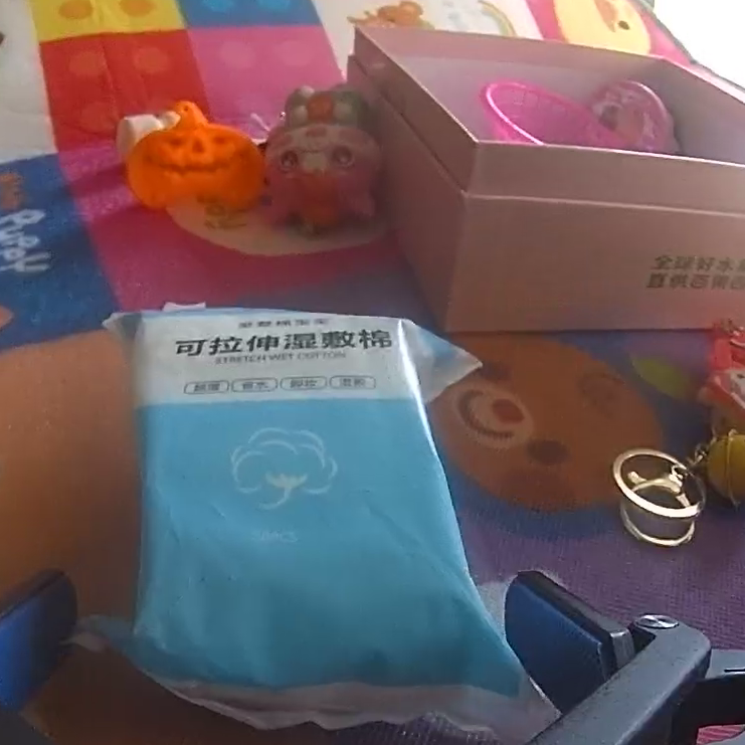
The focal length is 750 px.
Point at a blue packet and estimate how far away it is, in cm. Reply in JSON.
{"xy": [304, 570], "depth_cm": 12.1}
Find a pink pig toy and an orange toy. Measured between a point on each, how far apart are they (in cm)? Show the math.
Pink pig toy: at (321, 153), depth ~ 29.9 cm
Orange toy: at (203, 162), depth ~ 31.7 cm
Difference across the image ~ 5.1 cm
Depth difference = 31.7 - 29.9 = 1.8 cm
Straight-line distance = sqrt(difference across the image**2 + depth difference**2) = sqrt(5.1**2 + 1.8**2) = 5.4 cm
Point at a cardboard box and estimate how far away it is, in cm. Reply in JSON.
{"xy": [516, 239], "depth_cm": 22.8}
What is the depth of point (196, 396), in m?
0.148
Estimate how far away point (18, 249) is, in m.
0.300
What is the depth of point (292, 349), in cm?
15.8
